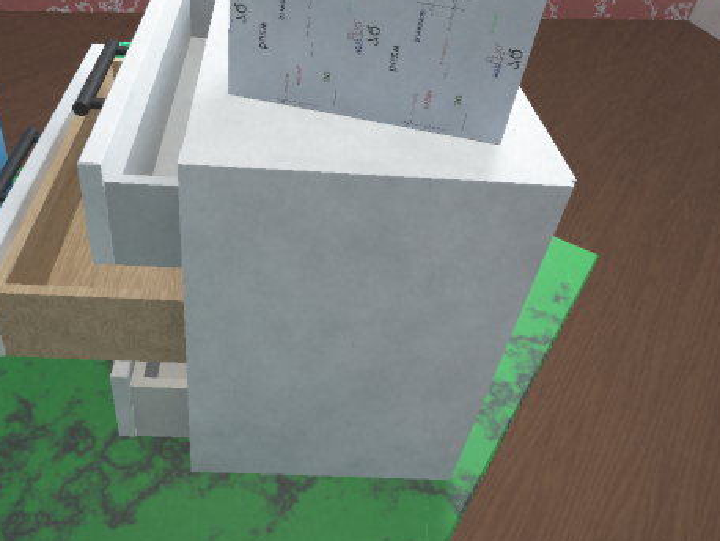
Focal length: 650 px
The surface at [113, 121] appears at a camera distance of 34.9 centimeters.
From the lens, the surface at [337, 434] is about 45.9 centimeters away.
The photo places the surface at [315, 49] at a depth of 33.4 centimeters.
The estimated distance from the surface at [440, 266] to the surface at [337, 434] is 16.3 centimeters.
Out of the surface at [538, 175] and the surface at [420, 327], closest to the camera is the surface at [538, 175].
